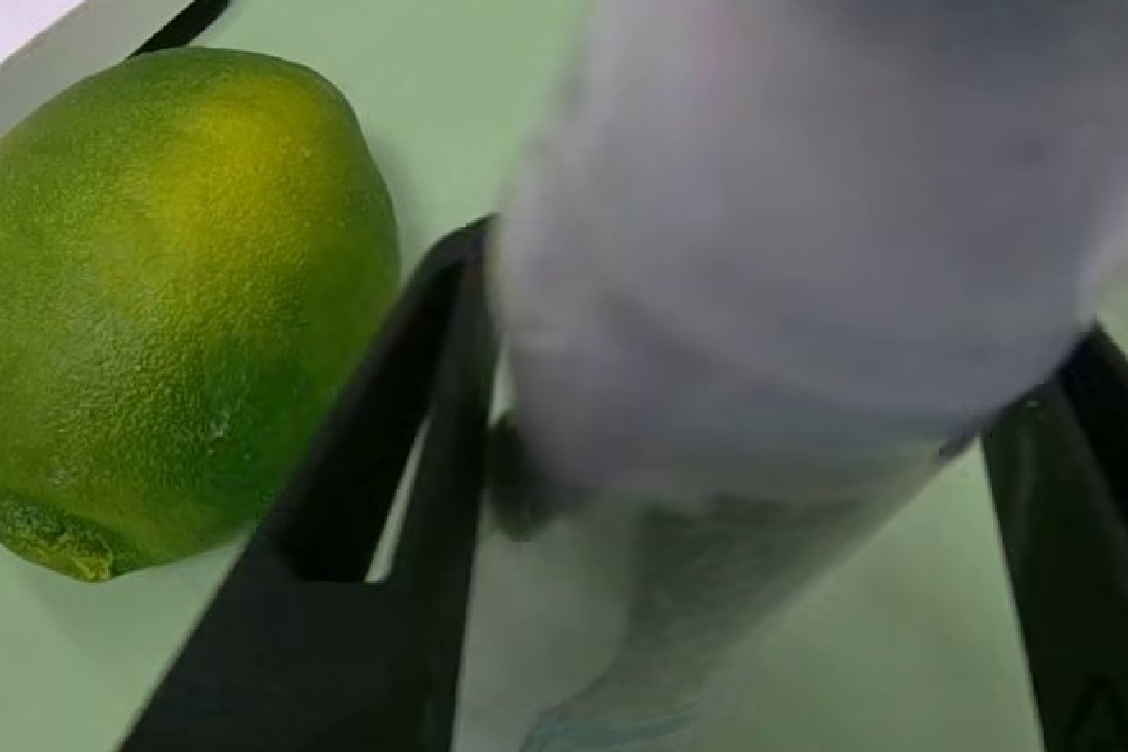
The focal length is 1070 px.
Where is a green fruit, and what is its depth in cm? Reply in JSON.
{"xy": [153, 278], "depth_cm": 13.6}
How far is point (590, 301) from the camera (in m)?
0.104
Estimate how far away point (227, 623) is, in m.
0.078
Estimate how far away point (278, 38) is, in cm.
24.8
